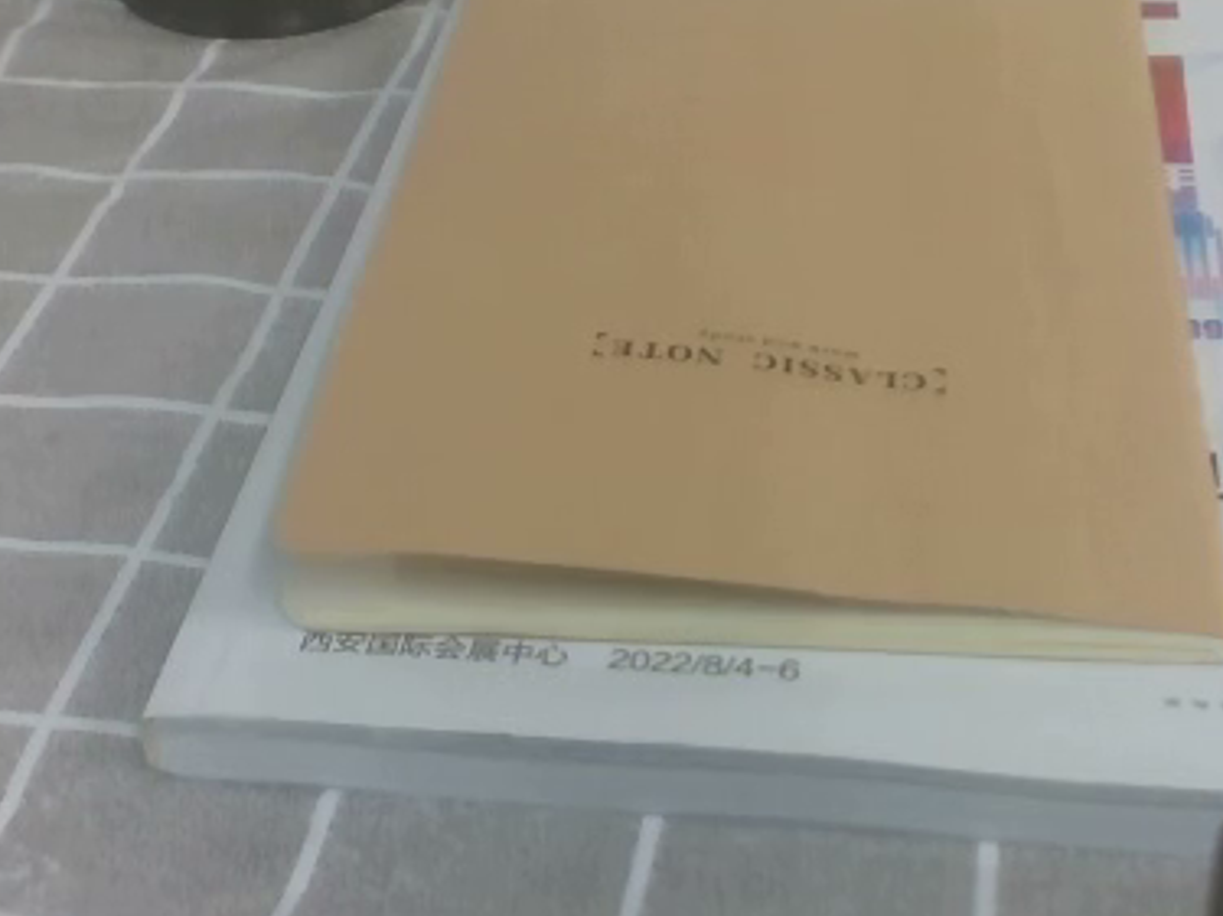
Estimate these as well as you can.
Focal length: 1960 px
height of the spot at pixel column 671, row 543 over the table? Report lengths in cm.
about 2.6 cm
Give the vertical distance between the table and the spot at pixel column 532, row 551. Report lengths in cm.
about 2.8 cm
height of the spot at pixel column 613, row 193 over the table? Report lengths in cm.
about 2.9 cm
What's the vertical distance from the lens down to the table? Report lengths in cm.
about 21.9 cm
